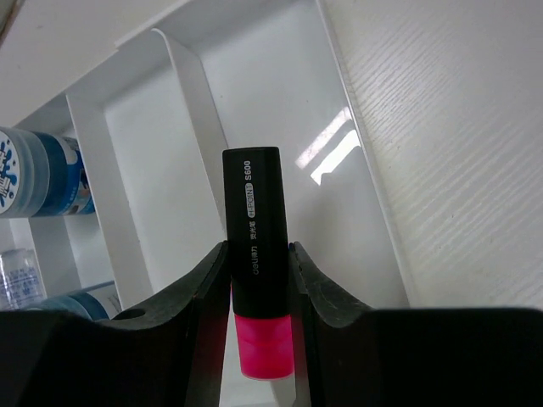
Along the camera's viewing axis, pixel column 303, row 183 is 8 inches out.
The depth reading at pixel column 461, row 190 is 7 inches.
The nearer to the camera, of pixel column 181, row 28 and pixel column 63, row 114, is pixel column 181, row 28.
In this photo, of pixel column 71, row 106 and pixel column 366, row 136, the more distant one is pixel column 71, row 106.
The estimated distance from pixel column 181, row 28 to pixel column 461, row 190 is 8 inches.
